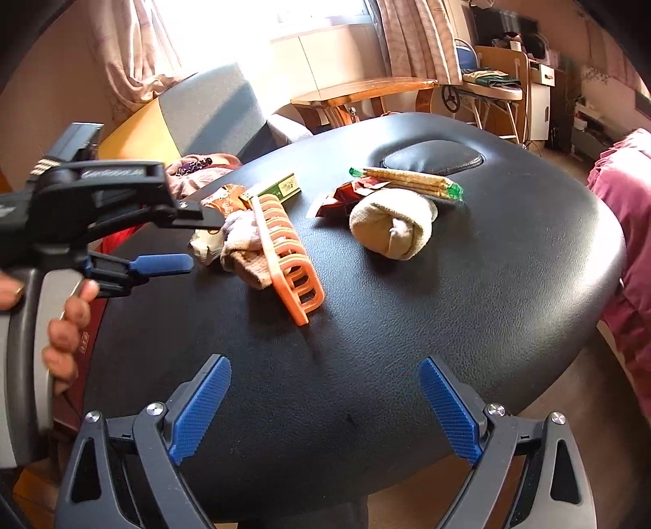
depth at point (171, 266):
18.3 cm
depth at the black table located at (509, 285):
14.8 cm
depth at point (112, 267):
14.0 cm
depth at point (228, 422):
14.2 cm
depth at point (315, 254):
22.3 cm
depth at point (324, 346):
16.2 cm
